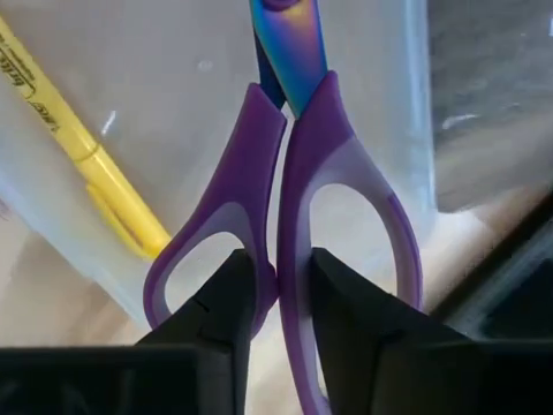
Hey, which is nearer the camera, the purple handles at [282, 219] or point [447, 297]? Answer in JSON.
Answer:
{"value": "purple handles at [282, 219]"}
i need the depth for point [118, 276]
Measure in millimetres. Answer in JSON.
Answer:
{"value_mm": 175}
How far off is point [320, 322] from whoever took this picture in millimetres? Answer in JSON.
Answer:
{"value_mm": 92}
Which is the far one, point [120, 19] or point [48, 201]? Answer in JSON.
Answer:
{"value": "point [48, 201]"}
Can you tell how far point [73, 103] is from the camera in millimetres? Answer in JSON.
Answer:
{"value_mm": 128}
